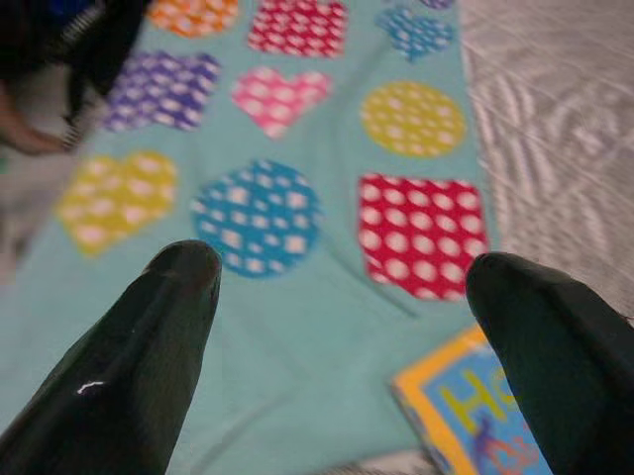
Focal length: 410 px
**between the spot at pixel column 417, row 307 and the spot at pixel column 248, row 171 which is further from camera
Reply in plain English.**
The spot at pixel column 248, row 171 is deeper.

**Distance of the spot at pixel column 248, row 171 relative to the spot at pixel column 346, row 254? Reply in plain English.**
My estimate is 5.8 inches.

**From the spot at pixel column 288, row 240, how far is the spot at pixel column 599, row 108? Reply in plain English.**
About 20.3 inches apart.

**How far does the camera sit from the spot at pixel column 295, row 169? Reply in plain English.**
18.1 inches from the camera.

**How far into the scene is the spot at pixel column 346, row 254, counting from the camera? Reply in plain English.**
Roughly 16.2 inches from the viewpoint.

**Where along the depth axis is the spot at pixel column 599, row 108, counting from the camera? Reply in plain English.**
It's roughly 23.1 inches from the lens.

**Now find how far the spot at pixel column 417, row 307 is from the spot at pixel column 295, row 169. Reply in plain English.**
Just about 8.0 inches.

